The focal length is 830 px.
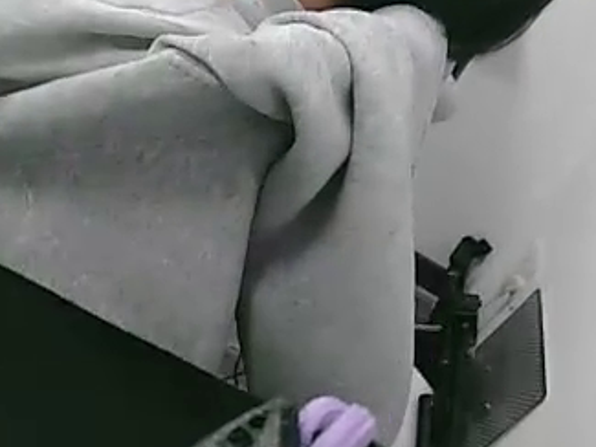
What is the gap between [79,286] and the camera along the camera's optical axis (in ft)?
1.432

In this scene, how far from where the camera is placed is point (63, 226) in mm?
437

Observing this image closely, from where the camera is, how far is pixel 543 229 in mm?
1065

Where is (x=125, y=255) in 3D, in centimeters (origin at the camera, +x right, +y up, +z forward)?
(-8.9, -1.7, 44.2)

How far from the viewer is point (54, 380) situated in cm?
38.7

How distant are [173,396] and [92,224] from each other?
3.91 inches

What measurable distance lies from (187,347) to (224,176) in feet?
0.310

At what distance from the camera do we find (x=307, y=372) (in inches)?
19.23

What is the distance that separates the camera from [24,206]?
43.5cm

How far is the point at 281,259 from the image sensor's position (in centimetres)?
47.8

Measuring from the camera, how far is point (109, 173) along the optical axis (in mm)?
436

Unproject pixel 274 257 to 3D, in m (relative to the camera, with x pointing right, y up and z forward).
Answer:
(-0.014, -0.019, 0.479)

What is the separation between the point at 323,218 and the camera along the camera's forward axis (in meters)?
0.467

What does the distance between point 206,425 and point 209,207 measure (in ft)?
0.380

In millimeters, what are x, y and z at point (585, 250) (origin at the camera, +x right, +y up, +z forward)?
(341, -30, 963)
